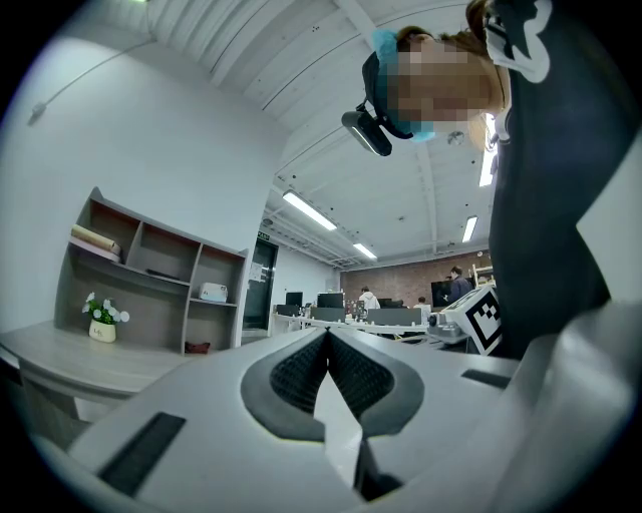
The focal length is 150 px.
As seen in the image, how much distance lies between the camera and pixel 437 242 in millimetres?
3650

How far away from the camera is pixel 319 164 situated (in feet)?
6.48

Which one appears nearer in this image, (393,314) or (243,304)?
(243,304)

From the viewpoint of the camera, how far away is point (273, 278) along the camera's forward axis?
392.9 centimetres

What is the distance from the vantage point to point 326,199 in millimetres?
2681

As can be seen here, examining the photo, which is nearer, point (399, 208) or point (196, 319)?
point (196, 319)

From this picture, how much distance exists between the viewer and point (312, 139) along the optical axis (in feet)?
5.31

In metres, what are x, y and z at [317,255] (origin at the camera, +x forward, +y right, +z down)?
(4.833, -0.185, 0.026)

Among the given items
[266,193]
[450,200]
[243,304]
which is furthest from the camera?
[450,200]

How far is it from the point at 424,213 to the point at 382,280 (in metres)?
2.81

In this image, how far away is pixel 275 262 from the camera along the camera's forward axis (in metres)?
4.06

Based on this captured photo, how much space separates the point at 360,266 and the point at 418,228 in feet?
8.25

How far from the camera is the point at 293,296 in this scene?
11.688 feet

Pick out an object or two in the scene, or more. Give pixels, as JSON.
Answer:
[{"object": "small white flower pot", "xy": [98, 326]}]

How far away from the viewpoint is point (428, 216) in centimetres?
281.7

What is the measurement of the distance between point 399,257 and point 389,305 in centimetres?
239.8

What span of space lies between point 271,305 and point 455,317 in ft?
13.41

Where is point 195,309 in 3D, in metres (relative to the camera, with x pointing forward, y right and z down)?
(0.637, -0.679, 0.287)
